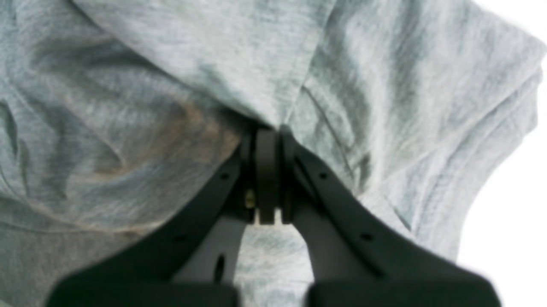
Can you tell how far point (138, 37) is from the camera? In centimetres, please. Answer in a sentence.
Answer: From where the picture was taken, point (138, 37) is about 9.8 cm away.
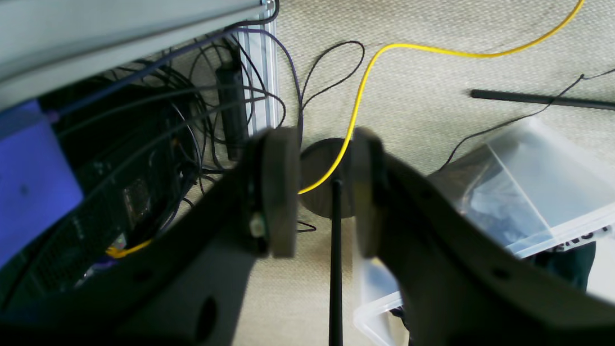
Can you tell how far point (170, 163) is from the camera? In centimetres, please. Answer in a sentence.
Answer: From where the picture was taken, point (170, 163) is about 63.7 cm away.
